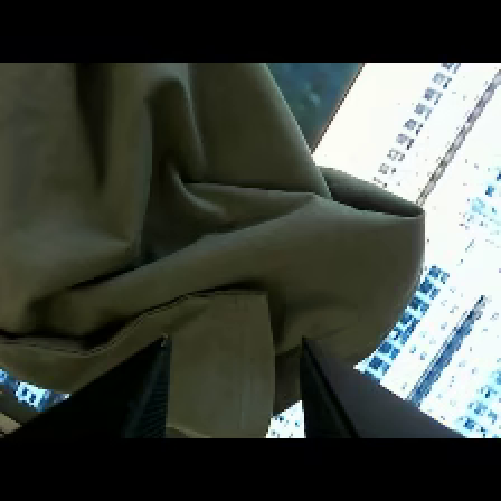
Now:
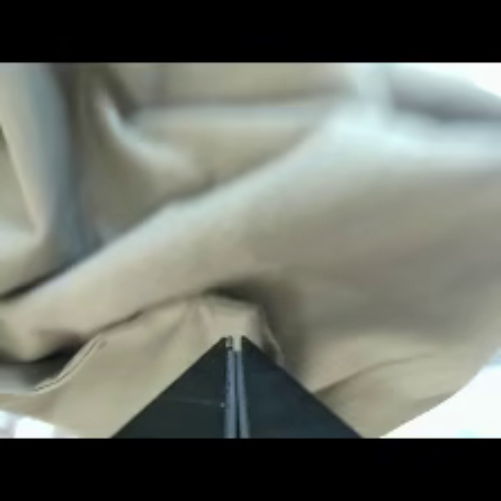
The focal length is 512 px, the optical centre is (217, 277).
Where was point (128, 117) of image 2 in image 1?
[192, 177]
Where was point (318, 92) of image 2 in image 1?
[316, 189]
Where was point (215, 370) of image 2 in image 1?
on the gripper
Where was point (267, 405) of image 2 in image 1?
on the gripper
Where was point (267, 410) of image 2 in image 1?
on the gripper
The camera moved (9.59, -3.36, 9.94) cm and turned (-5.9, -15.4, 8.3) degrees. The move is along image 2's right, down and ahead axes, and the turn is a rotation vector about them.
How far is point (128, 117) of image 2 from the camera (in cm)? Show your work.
Match in image 1: (192, 177)
Lens distortion: small
With the camera's turn undone = (192, 177) rotated by (5.9, 15.4, -8.3) degrees = (313, 113)
Parallax in x = 313 - 128 = 185 px
Pixels from centre = 313 - 217 = 96 px
Depth = (focal length × move right - pixels from centre × move ahead) / parallax = (512 × 9.59 - 96 × 9.94) / 185 = (4910.08 - 954.24) / 185 = 3955.84 / 185 = 21.4 cm
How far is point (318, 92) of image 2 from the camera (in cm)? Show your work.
Match in image 1: (316, 189)
Lens distortion: small
With the camera's turn undone = (316, 189) rotated by (5.9, 15.4, -8.3) degrees = (455, 97)
Parallax in x = 455 - 318 = 137 px
Pixels from centre = 455 - 217 = 238 px
Depth = (focal length × move right - pixels from centre × move ahead) / parallax = (512 × 9.59 - 238 × 9.94) / 137 = (4910.08 - 2365.72) / 137 = 2544.36 / 137 = 18.6 cm
